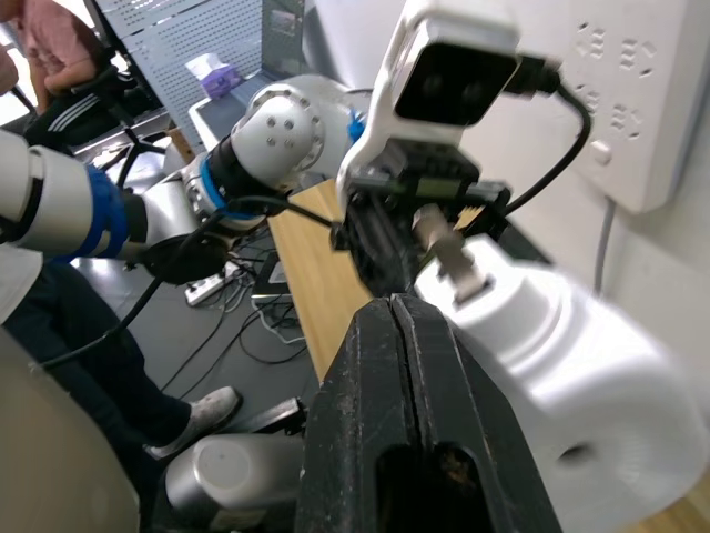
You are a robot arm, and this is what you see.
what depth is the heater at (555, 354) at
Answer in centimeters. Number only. 8.4
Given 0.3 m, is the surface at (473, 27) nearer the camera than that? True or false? True.
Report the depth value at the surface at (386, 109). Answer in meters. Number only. 0.183
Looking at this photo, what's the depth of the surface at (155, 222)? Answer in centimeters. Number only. 31.5
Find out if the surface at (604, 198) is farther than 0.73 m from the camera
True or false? False.
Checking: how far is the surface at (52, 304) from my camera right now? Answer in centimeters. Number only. 79.4
